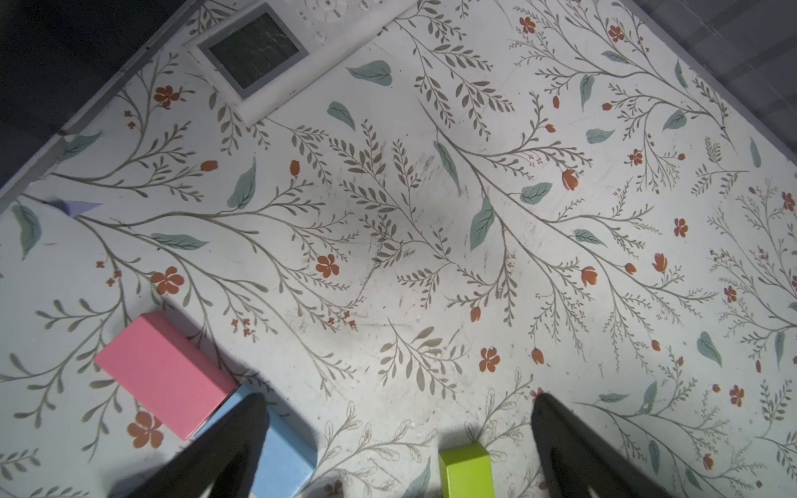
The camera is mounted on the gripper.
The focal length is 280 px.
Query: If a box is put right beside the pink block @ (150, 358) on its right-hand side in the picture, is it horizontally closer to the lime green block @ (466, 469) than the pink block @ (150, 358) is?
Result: yes
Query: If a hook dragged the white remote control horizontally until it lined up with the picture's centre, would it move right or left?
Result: right
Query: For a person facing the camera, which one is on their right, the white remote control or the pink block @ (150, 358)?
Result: the pink block
